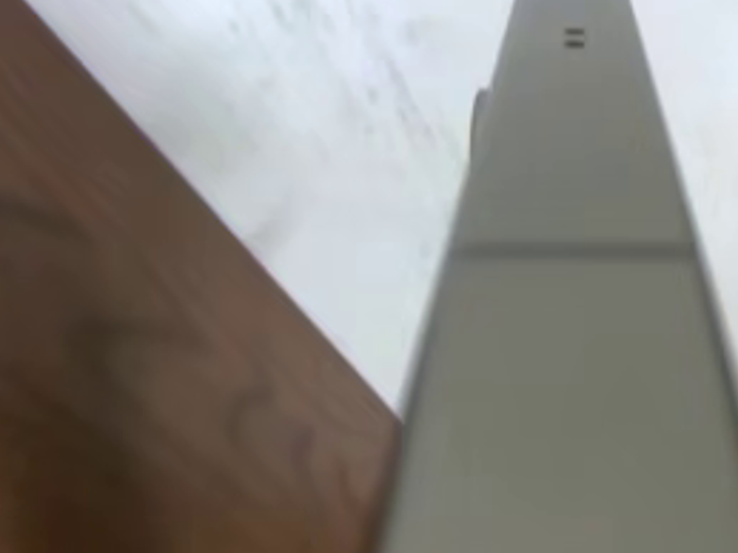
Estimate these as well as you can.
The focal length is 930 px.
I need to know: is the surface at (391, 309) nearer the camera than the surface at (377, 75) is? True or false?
false
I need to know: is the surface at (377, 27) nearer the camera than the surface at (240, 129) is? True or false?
true
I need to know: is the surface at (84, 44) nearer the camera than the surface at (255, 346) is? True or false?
true
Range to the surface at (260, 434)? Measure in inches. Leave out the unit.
24.4
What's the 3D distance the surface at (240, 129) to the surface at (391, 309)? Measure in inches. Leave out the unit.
7.9
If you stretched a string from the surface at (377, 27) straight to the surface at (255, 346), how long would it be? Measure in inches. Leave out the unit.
10.7
